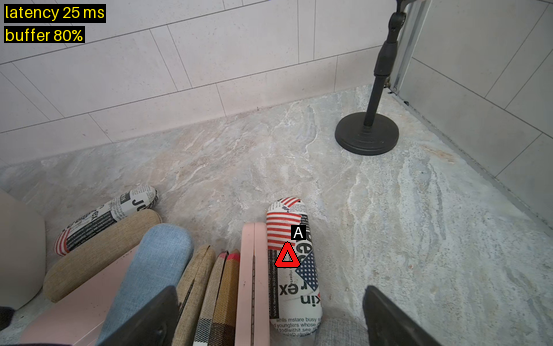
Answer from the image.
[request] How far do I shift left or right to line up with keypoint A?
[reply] 2.2 centimeters to the right
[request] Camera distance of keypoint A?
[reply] 23.7 centimeters
